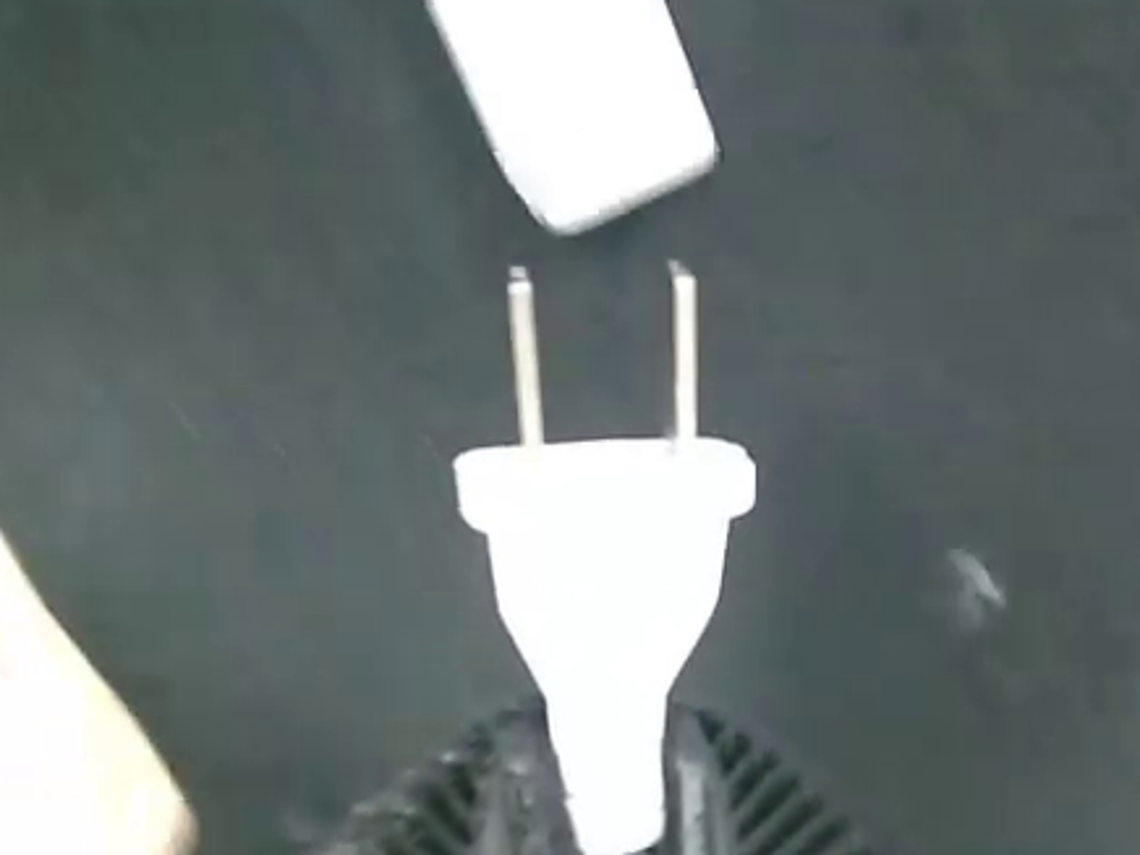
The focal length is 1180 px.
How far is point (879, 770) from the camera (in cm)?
25.5
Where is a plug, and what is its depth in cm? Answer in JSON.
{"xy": [602, 553], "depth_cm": 11.5}
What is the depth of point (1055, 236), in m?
0.22
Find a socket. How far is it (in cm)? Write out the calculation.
Position in the image: (563, 74)
Edges: (475, 106), (676, 26)
Apparent span = √((676 - 475)² + (106 - 26)²) = 216 px
Real span ≈ 3.5 cm
Depth = focal length × real span / apparent span = 1180 × 3.5 / 216 = 19.1 cm
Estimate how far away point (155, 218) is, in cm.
18.6
